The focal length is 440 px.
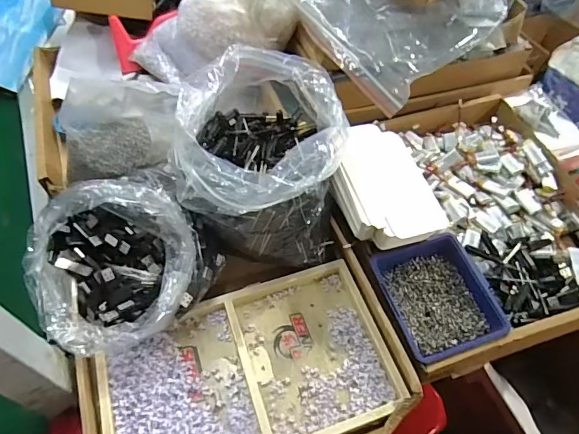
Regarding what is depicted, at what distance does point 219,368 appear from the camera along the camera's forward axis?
1.708 ft

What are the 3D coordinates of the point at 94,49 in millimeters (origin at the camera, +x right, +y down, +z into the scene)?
(-375, -323, 839)

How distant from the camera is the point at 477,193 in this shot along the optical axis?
62.4cm

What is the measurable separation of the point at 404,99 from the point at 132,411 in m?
0.514

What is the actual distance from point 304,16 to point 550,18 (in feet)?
4.860

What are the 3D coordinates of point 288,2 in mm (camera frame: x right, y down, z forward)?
(-2, -324, 658)

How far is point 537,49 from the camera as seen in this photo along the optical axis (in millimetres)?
1354

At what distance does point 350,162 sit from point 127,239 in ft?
0.970

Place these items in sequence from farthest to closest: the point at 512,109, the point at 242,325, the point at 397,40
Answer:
1. the point at 512,109
2. the point at 397,40
3. the point at 242,325

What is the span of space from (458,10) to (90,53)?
662mm

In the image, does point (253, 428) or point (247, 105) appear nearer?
point (253, 428)

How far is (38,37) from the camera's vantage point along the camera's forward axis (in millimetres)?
870

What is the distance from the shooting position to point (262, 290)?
0.574m

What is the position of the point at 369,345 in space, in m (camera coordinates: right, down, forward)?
(0.097, 0.157, 0.533)

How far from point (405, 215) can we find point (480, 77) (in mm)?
374

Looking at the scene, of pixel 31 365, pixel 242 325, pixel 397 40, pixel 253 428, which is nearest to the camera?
pixel 31 365

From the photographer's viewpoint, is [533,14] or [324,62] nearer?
[324,62]

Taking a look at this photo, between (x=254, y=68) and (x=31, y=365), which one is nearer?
(x=31, y=365)

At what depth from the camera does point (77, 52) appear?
824 mm

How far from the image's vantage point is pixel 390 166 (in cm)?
54.7

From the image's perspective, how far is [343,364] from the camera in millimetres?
522

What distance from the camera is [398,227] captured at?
505 millimetres

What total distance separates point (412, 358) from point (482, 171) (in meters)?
0.315
